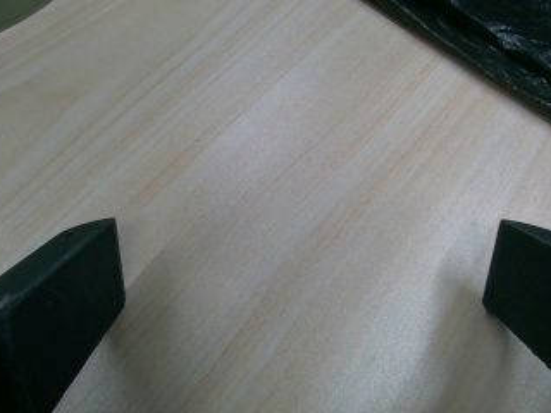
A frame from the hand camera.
In this photo, of pixel [49, 284] and pixel [207, 155], the more distant one is pixel [207, 155].
The estimated depth of pixel [438, 302] from the camera is 97 millimeters.
Checking pixel [105, 276] against pixel [193, 214], the farther from the camera turns out to be pixel [193, 214].
The camera sees pixel [269, 214] at a depth of 108 millimeters.
The estimated distance from pixel [269, 214] to pixel [438, 302] is 50 millimeters.
Relative to the camera, pixel [126, 302] sits at a depth of 96 millimeters.
